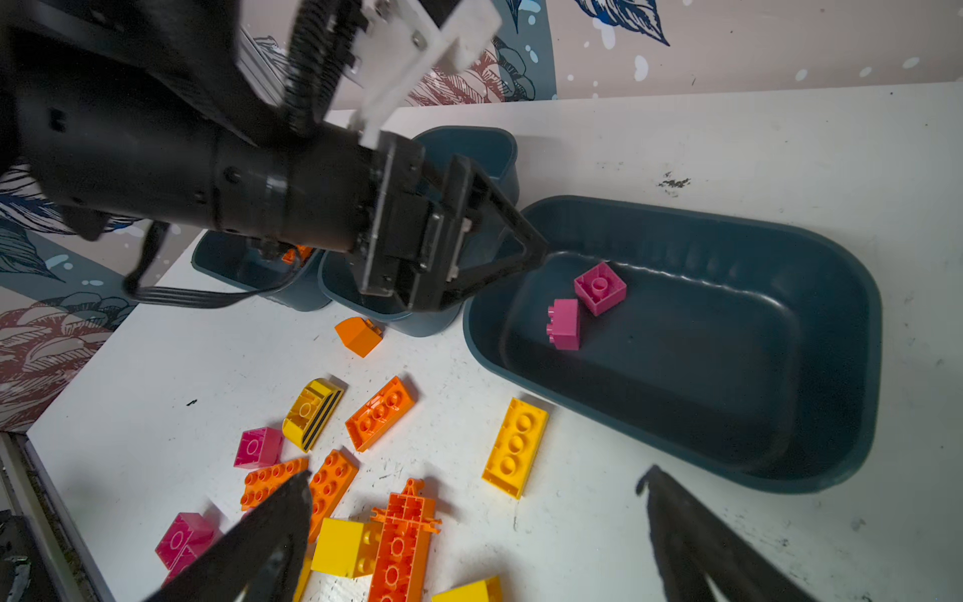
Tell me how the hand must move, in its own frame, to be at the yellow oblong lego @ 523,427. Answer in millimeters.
Move the gripper 37 mm right, 125 mm down and 137 mm forward.
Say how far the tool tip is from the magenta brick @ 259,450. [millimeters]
Around 337 mm, I'd say.
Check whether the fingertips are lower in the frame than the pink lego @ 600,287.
Yes.
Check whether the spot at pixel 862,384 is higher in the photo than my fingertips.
Yes.
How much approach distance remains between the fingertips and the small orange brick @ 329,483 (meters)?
0.14 m ahead.
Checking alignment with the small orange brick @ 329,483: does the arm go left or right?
Going by the photo, left.
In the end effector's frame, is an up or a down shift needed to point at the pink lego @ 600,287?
In the end effector's frame, pointing straight at the pink lego @ 600,287 requires the gripper to move down.
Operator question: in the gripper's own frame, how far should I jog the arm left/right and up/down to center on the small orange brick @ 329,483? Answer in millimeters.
Aligning the claw with the small orange brick @ 329,483 in the gripper frame takes 132 mm left and 188 mm down.
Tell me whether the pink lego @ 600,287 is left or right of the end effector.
Should be right.
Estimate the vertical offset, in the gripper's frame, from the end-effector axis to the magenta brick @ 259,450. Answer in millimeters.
The TCP, moving up or down in the gripper's frame to center on the magenta brick @ 259,450, needs to go 191 mm down.
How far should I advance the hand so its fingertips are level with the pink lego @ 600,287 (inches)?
8 in.
